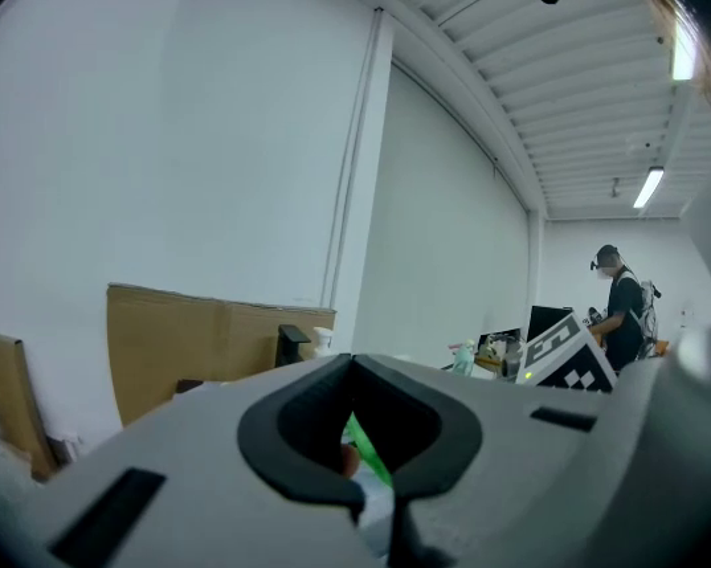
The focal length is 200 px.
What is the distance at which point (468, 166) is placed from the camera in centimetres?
143.6

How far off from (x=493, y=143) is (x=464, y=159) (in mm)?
727

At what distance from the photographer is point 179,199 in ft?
1.19

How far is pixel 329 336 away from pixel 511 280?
2.90 meters

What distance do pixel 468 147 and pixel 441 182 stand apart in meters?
0.73

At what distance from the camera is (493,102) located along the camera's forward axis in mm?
1211

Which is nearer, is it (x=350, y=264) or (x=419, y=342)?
(x=350, y=264)

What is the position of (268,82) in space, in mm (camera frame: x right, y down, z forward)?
(-279, -626, 409)

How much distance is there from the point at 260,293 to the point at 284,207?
24.9cm

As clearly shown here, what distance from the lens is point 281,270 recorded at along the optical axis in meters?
0.54

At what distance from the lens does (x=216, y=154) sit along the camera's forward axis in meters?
0.39

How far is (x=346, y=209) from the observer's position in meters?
0.61

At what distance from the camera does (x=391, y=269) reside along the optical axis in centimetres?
101.8

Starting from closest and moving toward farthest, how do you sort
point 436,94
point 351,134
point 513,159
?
point 351,134, point 436,94, point 513,159

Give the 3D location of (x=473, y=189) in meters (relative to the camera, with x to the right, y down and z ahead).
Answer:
(1.058, -0.812, 1.499)

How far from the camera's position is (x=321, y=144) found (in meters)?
0.55

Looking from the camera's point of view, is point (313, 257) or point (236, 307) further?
point (313, 257)

